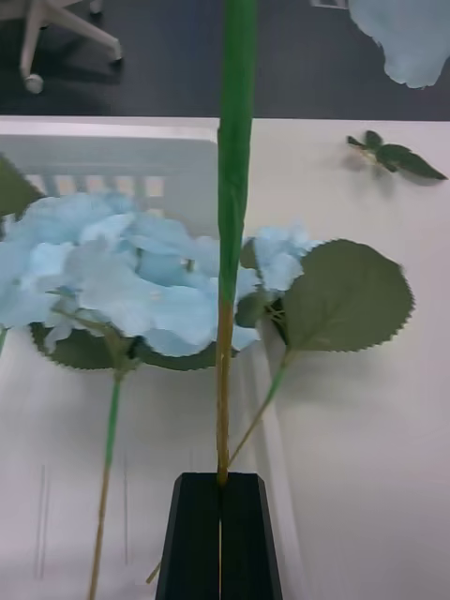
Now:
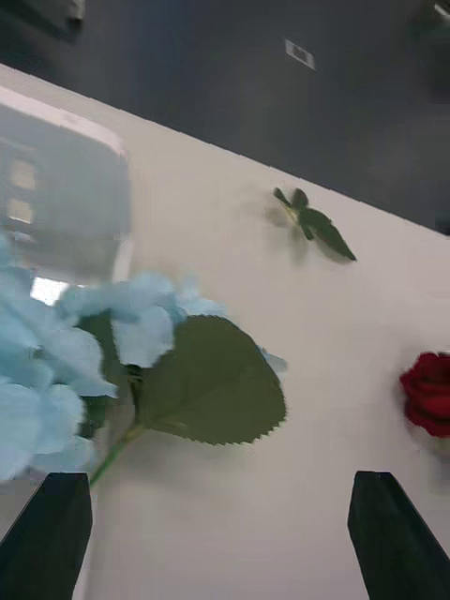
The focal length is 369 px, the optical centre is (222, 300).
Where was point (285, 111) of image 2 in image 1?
[327, 65]
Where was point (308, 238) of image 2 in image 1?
[392, 171]
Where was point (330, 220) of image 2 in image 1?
[409, 149]
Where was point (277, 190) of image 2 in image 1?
[348, 138]
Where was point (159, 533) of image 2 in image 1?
[329, 440]
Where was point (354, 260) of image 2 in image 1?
[444, 178]
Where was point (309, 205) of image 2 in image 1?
[384, 142]
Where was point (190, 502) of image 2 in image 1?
[347, 413]
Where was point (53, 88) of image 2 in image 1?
[141, 119]
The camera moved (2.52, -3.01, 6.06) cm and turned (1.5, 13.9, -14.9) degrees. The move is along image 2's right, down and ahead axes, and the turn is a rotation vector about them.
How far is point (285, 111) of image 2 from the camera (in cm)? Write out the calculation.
In image 1: (327, 65)
Lens distortion: small
Without the rotation = (327, 65) rotated by (-1.5, -13.9, 14.9) degrees = (286, 112)
Shift in x = 286 - 285 = 1 px, too small to triangulate
Depth ≈ 197.2 cm
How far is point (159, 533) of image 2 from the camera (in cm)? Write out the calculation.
In image 1: (329, 440)
Lens distortion: small
Without the rotation = (329, 440) rotated by (-1.5, -13.9, 14.9) degrees = (199, 458)
Shift in y = 458 - 533 = -75 px
Pixels from centre = 458 - 300 = 158 px
Depth = (focal length * move down - pixels from centre * move ahead) / shift = (369 * (-3.01) - 158 * 6.06) / (-75) = (-1110.69 - 957.48) / (-75) = -2068.17 / (-75) = 27.6 cm
